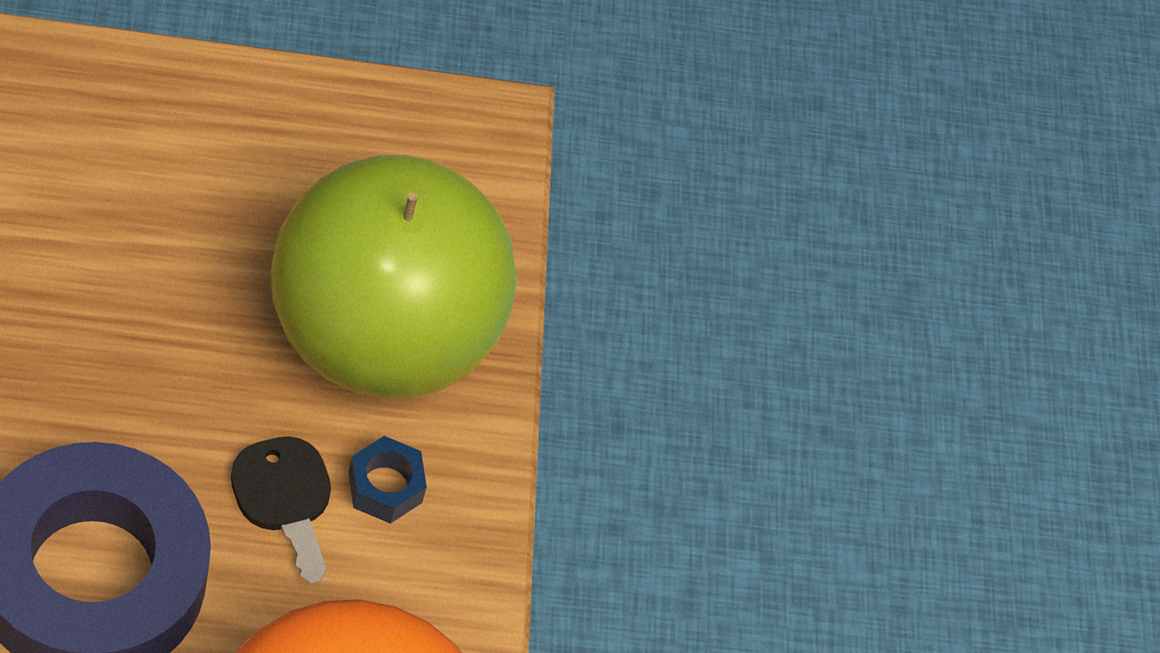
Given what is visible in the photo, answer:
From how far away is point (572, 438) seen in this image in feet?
5.802

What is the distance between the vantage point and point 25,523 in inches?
27.24

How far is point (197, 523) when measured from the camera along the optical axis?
0.701 m

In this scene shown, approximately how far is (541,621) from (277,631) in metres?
1.057

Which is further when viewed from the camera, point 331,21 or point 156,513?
point 331,21

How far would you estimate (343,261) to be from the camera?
70.4 cm

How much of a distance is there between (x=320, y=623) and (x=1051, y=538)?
47.78 inches

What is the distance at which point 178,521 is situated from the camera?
0.700 meters

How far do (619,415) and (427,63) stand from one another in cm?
30.4

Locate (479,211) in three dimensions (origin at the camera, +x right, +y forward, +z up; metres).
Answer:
(-0.027, 0.720, 0.031)

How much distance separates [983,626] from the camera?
69.07 inches

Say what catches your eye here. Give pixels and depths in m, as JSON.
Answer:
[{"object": "key", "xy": [285, 495], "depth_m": 0.727}, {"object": "nut", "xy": [393, 460], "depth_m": 0.736}]

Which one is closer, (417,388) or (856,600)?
(417,388)

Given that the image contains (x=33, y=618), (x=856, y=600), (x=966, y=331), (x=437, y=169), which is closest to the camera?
(x=33, y=618)

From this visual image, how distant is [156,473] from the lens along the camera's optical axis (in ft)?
2.315

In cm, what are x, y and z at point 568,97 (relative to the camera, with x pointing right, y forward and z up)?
(-0.8, 190.6, 16.4)

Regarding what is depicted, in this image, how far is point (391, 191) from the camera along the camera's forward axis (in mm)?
712

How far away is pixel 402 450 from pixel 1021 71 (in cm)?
133.5
